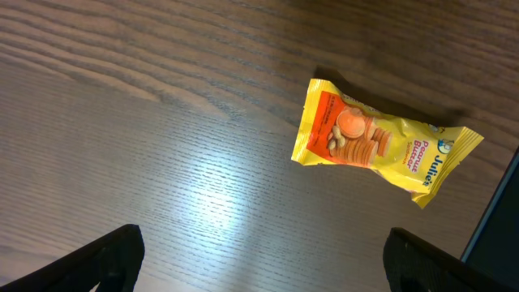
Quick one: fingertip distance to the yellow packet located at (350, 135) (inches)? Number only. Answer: 4.6
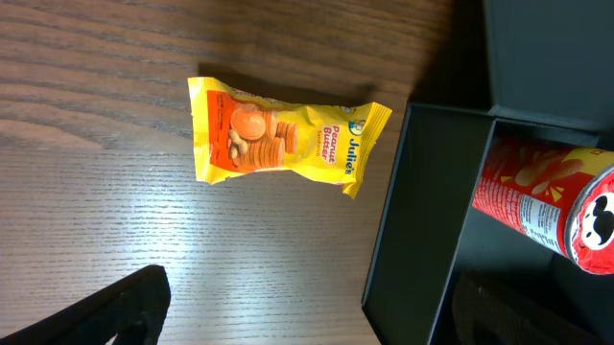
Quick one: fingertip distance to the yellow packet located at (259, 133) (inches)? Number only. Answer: 4.3
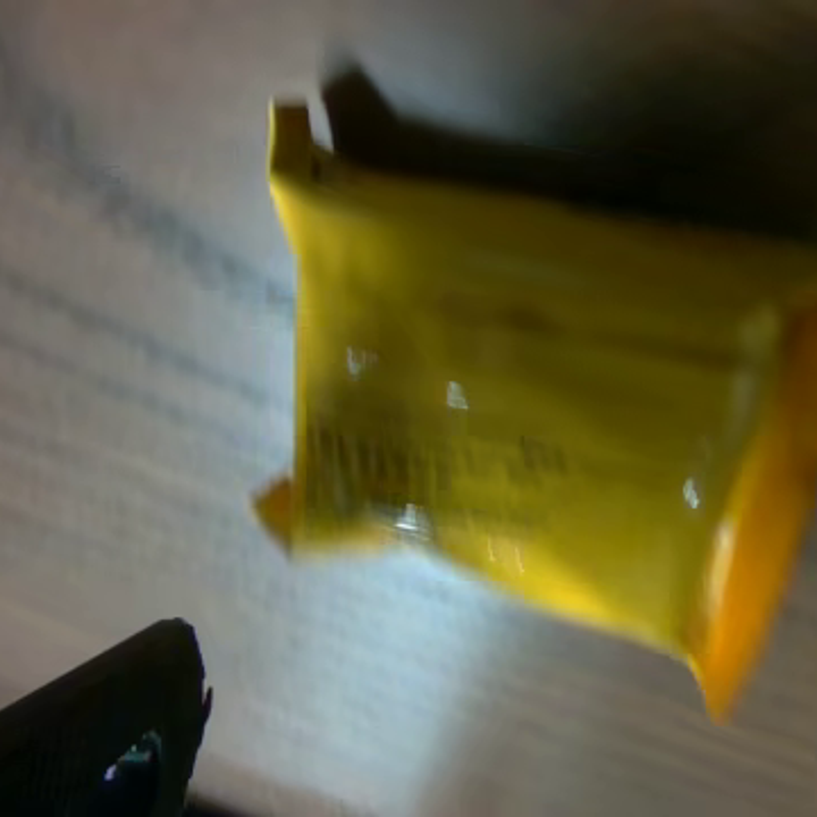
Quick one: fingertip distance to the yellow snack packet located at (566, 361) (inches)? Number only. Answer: 1.7
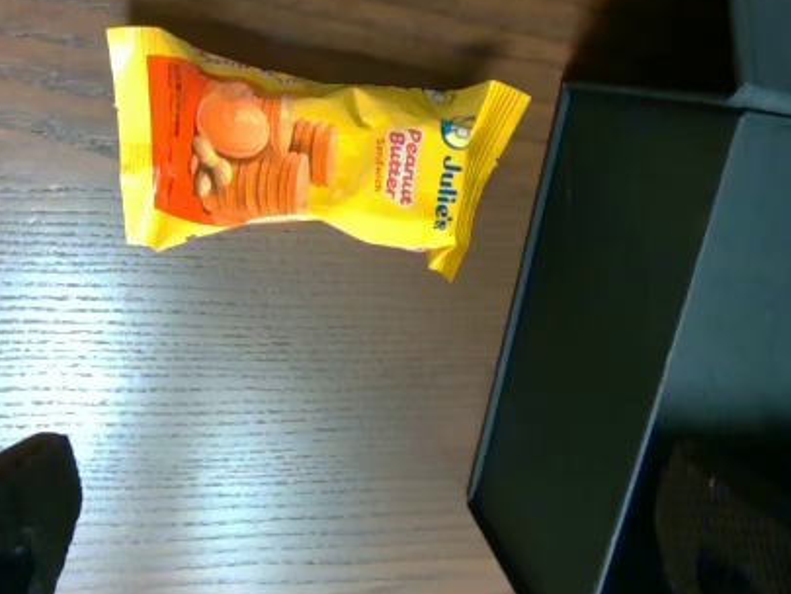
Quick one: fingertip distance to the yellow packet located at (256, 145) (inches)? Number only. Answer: 4.3
